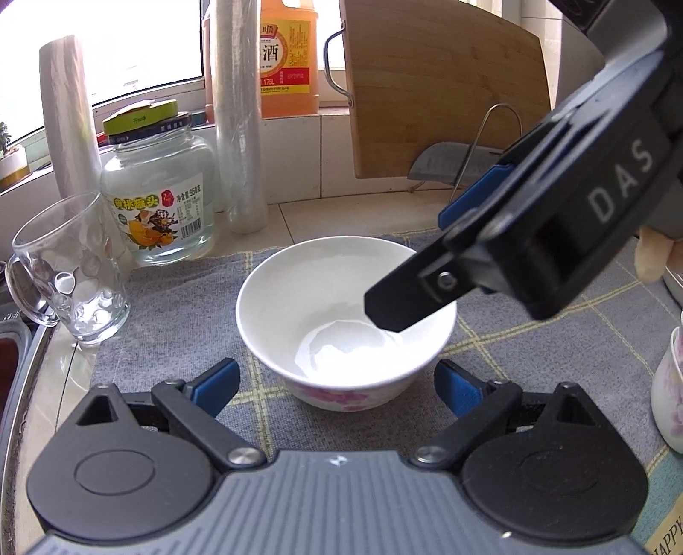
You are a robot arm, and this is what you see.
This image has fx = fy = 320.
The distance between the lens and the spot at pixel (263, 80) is 0.291 meters.
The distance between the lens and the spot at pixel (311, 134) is 0.341 meters.
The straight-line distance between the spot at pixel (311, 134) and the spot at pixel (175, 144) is 0.168 meters.
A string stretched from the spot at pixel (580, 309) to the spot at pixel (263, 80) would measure 0.396 meters.
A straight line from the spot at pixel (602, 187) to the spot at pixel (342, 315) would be 0.176 meters long.
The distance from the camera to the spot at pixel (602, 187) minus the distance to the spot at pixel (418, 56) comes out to -0.240 meters.
